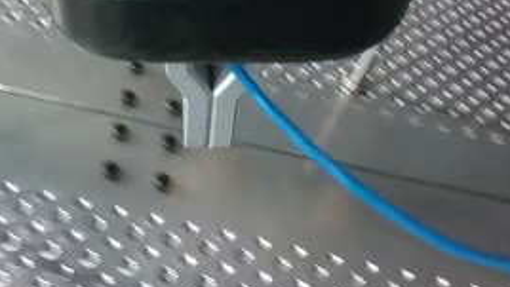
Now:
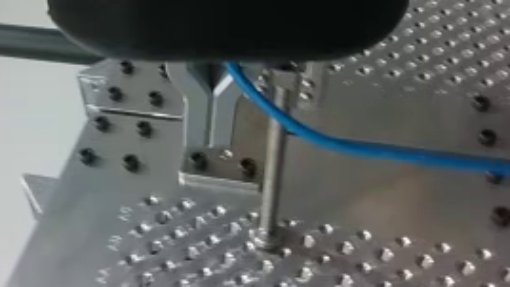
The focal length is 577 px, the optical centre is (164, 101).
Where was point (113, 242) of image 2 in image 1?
out of view
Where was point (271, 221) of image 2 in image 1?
out of view
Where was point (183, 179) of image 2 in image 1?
out of view
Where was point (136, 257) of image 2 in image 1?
out of view
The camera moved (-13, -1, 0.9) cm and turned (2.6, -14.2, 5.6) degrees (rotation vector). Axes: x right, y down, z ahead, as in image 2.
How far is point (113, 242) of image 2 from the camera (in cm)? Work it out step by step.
Same point in image 1: out of view, so can't triangulate
Depth ≈ 32.4 cm
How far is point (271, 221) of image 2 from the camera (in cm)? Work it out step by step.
Same point in image 1: out of view, so can't triangulate
Depth ≈ 30.6 cm
